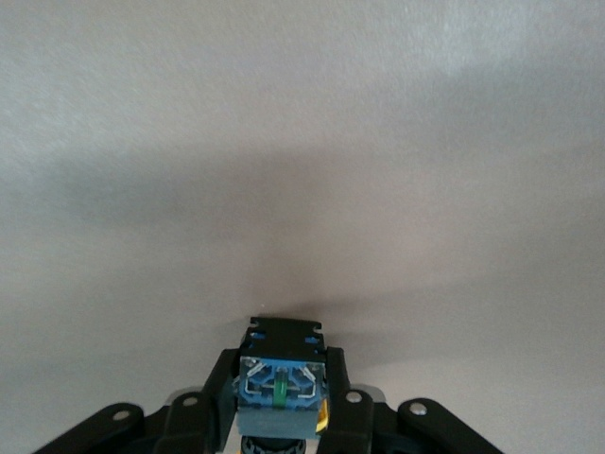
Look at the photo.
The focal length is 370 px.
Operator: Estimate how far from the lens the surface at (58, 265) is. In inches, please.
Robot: Depth: 6.3 inches.
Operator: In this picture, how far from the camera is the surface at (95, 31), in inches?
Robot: About 5.2 inches.
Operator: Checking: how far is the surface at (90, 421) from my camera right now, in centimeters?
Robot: It's about 10.5 centimeters away.
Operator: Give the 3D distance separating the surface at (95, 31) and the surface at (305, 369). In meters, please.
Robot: My estimate is 0.146 meters.
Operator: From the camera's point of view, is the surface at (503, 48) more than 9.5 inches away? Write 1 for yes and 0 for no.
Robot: 0
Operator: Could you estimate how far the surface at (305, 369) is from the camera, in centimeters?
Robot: About 14.0 centimeters from the camera.
